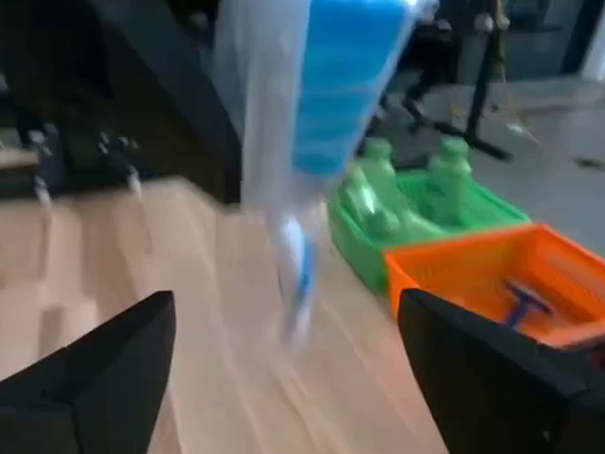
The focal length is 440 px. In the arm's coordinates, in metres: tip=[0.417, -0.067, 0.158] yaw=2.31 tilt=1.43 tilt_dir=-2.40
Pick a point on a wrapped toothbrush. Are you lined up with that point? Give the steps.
Wrapped toothbrush: pixel (326, 79)
Where the gripper would land if lowered straight down: (296, 303)
Error right in the image ≈ -0.001 m
Error up in the image ≈ -0.029 m, ignoring height (the point only appears above the landing spot because of the viewpoint)
Image right, in the arm's axes = (cos(yaw), sin(yaw)) = (cos(2.31), sin(2.31)) = (-0.674, 0.739)
Image up, in the arm's axes = (-sin(yaw), cos(yaw)) = (-0.739, -0.674)
Move = error right * image right + error up * image up = -0.001 * (-0.674, 0.739) + (-0.029) * (-0.739, -0.674) = (0.022, 0.019) m
Target = tip + move = (0.417, -0.067) + (0.022, 0.019) = (0.439, -0.048) m
Length of the move = sqrt(0.022^2 + 0.019^2) = 0.029 m
Lined up (within 0.02 m)? 0.029 >= 0.02, so no
